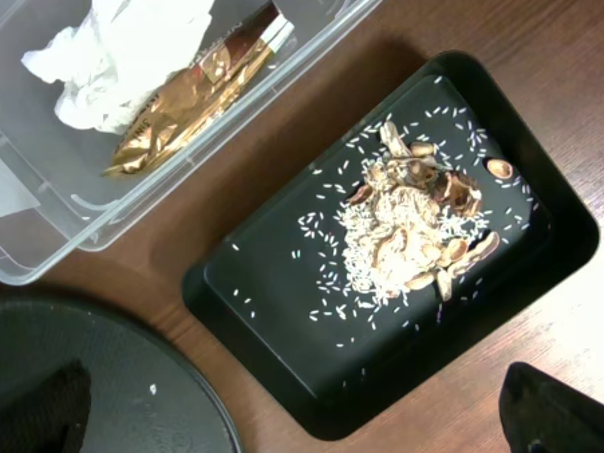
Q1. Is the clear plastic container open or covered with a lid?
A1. The clear plastic container is open at the top.

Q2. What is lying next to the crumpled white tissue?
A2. A shiny gold and brown wrapper is lying next to the tissue.

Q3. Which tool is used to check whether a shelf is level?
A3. A spirit level

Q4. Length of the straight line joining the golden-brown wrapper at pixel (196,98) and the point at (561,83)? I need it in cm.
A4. 28 centimeters

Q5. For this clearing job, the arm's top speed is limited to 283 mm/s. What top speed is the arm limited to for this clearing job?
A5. 283 mm/s

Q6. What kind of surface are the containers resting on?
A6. They are resting on a brown surface with a wood grain look.

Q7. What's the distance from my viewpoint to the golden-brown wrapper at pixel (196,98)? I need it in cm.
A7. 31 centimeters

